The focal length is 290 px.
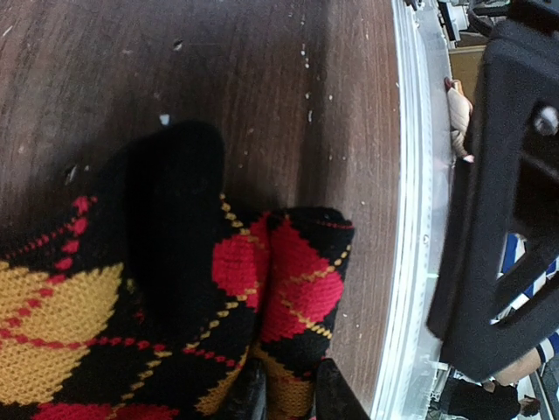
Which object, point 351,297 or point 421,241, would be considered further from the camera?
point 421,241

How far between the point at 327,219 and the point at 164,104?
0.056 metres

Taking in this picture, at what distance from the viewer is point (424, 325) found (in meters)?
0.344

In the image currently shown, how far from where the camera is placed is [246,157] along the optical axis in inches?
3.65

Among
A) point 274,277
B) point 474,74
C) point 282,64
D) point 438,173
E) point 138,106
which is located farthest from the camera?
point 474,74

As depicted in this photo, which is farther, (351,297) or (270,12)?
(351,297)

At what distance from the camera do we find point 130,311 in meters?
0.056

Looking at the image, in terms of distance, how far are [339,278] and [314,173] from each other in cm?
5.3

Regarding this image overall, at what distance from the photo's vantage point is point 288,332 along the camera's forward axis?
3.18 inches

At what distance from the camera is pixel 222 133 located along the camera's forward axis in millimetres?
84

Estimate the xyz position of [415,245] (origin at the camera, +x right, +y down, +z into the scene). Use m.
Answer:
(0.127, 0.026, 0.273)

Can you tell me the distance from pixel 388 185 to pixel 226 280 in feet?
0.528

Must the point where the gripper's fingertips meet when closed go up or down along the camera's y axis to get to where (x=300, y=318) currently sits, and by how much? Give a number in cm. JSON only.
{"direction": "up", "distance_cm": 2.5}

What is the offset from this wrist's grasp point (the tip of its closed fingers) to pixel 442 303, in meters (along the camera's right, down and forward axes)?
(0.060, -0.020, 0.009)

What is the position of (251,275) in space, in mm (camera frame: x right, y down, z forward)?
(-10, 16, 82)

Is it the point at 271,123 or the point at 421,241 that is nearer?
the point at 271,123

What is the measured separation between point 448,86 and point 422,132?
0.351m

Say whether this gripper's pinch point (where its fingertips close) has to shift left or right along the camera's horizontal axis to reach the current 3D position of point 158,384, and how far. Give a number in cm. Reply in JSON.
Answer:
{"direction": "left", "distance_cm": 3.3}

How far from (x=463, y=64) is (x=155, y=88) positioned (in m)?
2.891

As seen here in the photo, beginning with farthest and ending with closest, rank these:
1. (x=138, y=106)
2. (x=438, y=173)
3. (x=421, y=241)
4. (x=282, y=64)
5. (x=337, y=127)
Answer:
(x=438, y=173)
(x=421, y=241)
(x=337, y=127)
(x=282, y=64)
(x=138, y=106)

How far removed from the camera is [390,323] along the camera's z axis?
0.229 m

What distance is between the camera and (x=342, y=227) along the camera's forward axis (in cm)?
8.8

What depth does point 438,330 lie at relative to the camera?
0.330 ft

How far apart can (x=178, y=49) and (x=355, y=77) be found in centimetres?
11.9

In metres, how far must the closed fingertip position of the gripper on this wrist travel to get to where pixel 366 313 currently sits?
0.102

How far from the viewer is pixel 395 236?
22.1 centimetres

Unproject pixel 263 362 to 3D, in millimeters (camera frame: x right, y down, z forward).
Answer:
(-7, 44, 84)
